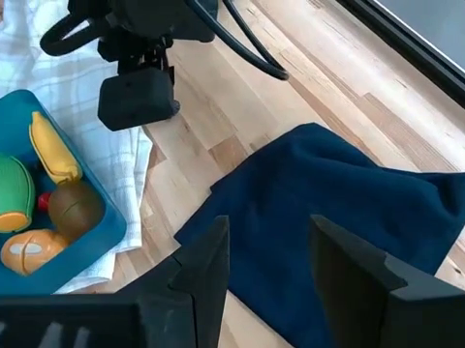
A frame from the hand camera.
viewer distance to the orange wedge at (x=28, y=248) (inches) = 11.1
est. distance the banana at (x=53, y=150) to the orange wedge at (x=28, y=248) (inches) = 3.9
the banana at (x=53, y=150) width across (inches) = 1.3
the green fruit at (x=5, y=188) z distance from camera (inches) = 11.9
